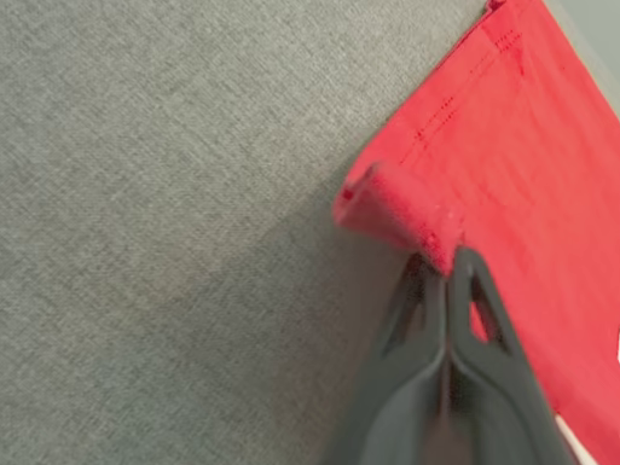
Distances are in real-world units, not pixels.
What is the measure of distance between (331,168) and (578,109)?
165mm

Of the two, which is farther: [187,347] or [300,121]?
[300,121]

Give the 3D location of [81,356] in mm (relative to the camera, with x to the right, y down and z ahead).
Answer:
(-53, 30, 152)

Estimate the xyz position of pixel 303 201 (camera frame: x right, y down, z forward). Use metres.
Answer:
(-0.001, -0.010, 0.188)

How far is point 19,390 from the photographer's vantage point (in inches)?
5.72

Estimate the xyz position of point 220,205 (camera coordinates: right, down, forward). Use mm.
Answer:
(-24, -7, 174)

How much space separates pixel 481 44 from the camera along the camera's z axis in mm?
258

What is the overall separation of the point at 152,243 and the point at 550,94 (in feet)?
0.670

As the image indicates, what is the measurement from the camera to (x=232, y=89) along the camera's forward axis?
0.186m

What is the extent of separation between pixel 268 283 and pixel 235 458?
4.8 centimetres

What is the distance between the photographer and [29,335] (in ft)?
0.486

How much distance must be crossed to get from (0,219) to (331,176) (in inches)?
3.59

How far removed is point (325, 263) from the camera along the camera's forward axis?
0.611ft

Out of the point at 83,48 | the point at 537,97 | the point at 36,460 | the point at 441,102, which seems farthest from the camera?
the point at 537,97

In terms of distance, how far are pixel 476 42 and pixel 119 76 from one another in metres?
0.157

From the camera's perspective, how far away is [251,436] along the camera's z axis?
16.5 cm

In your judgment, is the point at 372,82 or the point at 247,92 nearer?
the point at 247,92

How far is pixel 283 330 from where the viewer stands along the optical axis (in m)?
0.174

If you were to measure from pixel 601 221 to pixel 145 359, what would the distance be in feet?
0.673

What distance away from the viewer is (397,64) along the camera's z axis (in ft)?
0.752

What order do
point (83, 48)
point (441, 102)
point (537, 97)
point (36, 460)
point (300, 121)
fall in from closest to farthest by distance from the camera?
point (36, 460), point (83, 48), point (300, 121), point (441, 102), point (537, 97)

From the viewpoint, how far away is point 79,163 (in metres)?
0.160

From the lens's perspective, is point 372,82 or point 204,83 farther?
point 372,82
